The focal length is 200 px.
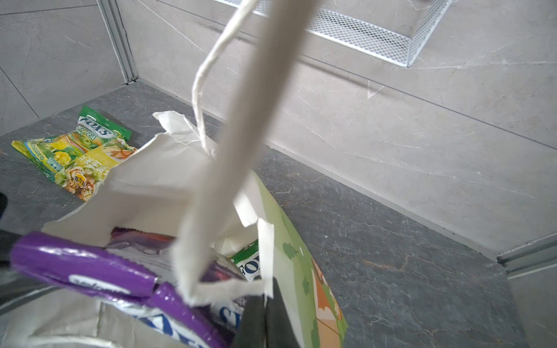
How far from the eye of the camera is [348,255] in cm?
38.6

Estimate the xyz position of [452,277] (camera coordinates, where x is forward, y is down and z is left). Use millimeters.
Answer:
(392, 195, -378)

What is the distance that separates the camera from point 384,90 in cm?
38.0

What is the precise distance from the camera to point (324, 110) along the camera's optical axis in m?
0.458

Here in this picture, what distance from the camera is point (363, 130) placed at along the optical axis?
0.442 m

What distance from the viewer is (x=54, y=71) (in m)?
0.533

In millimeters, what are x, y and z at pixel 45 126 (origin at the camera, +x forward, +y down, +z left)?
(479, -112, 544)

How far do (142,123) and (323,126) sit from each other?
1.576 feet

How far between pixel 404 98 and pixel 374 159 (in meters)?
0.141

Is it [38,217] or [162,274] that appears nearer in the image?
[162,274]

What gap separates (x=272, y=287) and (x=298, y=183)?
1.345ft

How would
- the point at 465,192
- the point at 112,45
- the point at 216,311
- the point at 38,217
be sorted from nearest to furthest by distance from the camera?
the point at 216,311 < the point at 38,217 < the point at 465,192 < the point at 112,45

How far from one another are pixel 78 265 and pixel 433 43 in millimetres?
480

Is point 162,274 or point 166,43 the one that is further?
point 166,43

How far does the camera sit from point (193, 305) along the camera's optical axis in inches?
3.52

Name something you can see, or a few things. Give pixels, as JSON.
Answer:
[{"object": "green packet", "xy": [250, 264]}]

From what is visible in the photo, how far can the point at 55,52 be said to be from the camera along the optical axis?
51.9 cm

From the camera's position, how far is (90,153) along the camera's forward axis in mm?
391
